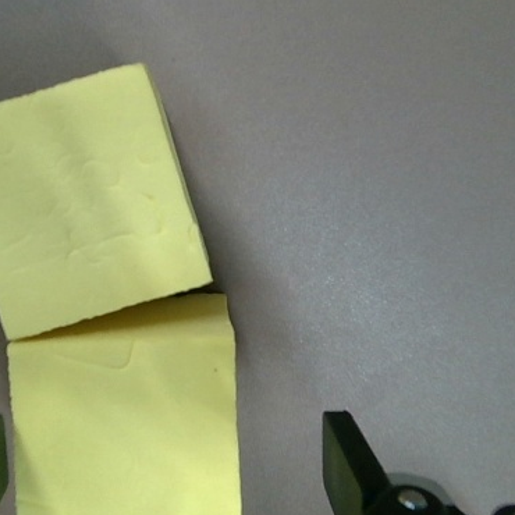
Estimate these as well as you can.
claw tip to the yellow block located at 124,394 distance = 27 mm
